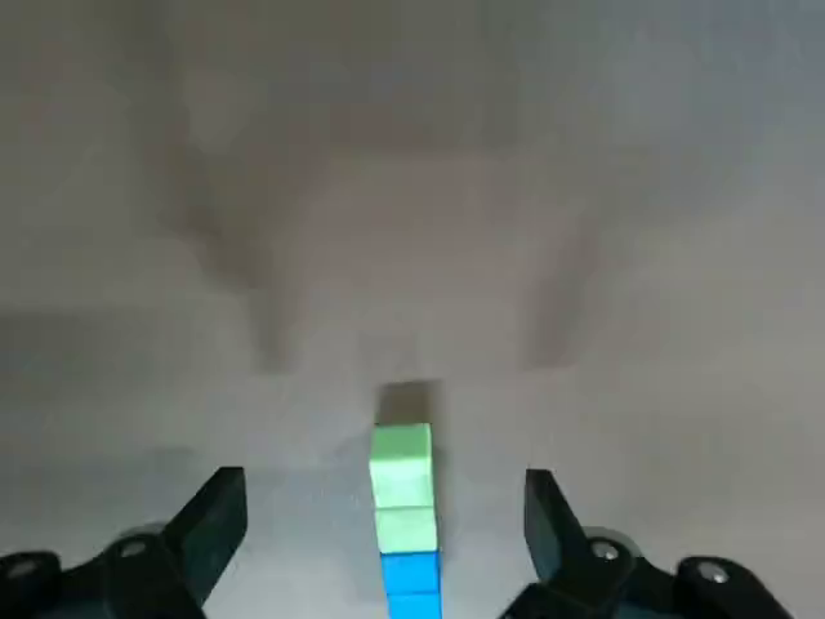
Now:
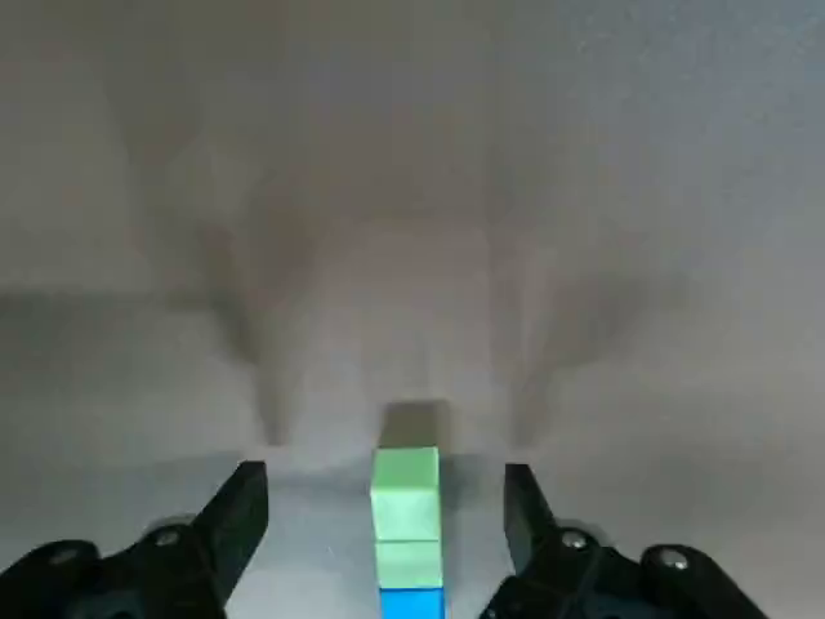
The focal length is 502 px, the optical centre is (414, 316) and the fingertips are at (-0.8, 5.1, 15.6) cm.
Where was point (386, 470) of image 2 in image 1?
[382, 445]
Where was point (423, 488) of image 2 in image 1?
[417, 460]
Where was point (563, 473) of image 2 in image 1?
[568, 452]
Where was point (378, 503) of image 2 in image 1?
[376, 475]
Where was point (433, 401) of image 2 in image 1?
[428, 381]
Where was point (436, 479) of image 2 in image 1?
[429, 451]
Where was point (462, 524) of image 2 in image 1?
[456, 487]
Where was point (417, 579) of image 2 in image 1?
[414, 543]
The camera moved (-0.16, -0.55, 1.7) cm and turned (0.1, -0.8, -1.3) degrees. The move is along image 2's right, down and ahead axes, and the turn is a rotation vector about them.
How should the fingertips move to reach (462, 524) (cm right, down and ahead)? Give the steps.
Match in image 1: (456, 487)
Lens distortion: small
Without the rotation = (456, 487) rotated by (-0.1, 0.8, 1.3) degrees = (459, 489)
Disparity in y = 489 - 524 = -35 px
Pixels from centre = 489 - 316 = 173 px
Depth = (focal length × move down - pixels from centre × move ahead) / disparity = (502 × (-0.55) - 173 × 1.7) / (-35) = (-276.1 - 294.1) / (-35) = -570.2 / (-35) = 16.3 cm
Right of the camera = (x - centre x) × depth / focal length = (462 - 414) × 16.3 / 502 = 1.6 cm
Down from the camera = (y - centre y) × depth / focal length = (524 - 316) × 16.3 / 502 = 6.8 cm
From the fingertips = (right, down, depth) - fingertips = (1.6, 6.8, 16.3) - (-0.8, 5.1, 15.6) = (2.4, 1.7, 0.7) cm
Would the fingertips close on that exact spot? no
